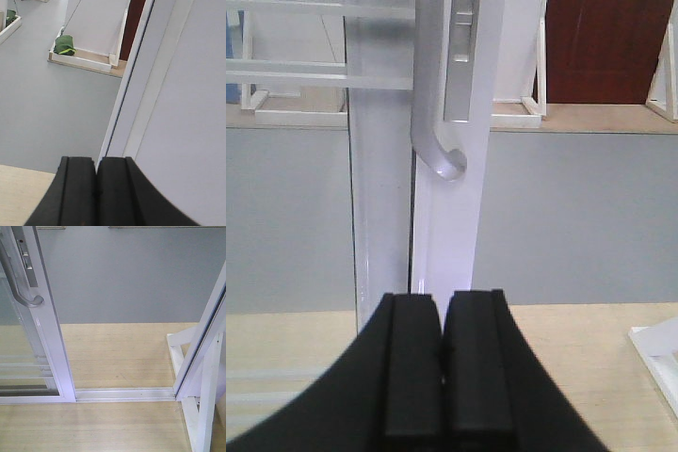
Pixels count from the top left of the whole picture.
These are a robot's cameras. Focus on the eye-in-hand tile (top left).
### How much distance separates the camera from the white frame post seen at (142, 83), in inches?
20.6 inches.

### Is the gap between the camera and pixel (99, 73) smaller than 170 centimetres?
No.

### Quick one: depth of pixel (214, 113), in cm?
56.5 centimetres.

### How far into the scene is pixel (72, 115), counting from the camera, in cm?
196.4 centimetres.

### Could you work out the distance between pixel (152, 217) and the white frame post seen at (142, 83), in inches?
18.0 inches.

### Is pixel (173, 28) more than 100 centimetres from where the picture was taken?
No.

